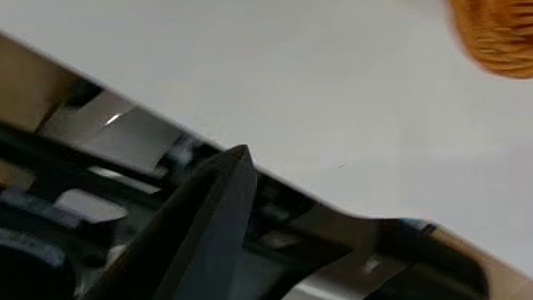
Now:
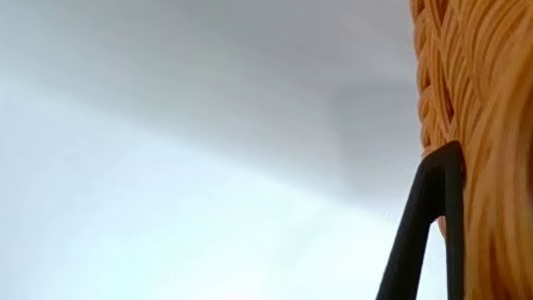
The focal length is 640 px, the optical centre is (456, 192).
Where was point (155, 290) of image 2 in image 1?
[249, 117]
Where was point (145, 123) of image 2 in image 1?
out of view
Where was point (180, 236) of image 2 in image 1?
[277, 54]
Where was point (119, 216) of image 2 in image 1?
[233, 21]
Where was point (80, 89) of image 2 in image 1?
out of view
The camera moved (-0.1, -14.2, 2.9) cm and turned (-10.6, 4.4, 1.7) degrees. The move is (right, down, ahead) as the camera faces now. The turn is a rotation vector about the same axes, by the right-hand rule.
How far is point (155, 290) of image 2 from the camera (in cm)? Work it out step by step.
Same point in image 1: (249, 117)
Lens distortion: small
With the camera's turn undone = (249, 117) rotated by (10.6, -4.4, -1.7) degrees = (179, -4)
Shift in y = -4 - 290 = -294 px
Pixels from centre = -4 - 192 = -196 px
Depth = (focal length × move down - pixels from centre × move ahead) / shift = (640 × (-14.2) - (-196) × 2.9) / (-294) = (-9088 - (-568.4)) / (-294) = -8519.6 / (-294) = 29.0 cm
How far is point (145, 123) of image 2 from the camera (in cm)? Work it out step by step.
Same point in image 1: out of view, so can't triangulate
Depth ≈ 21.7 cm
